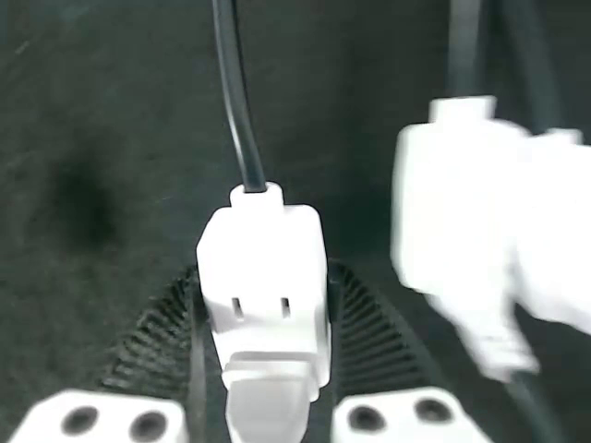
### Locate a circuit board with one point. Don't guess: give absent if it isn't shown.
absent

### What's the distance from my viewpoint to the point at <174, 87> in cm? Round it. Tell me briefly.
Depth: 13 centimetres.

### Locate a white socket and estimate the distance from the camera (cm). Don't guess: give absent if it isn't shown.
<263, 259>, 11 centimetres

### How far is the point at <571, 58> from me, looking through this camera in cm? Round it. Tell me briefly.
Estimated at 12 centimetres.

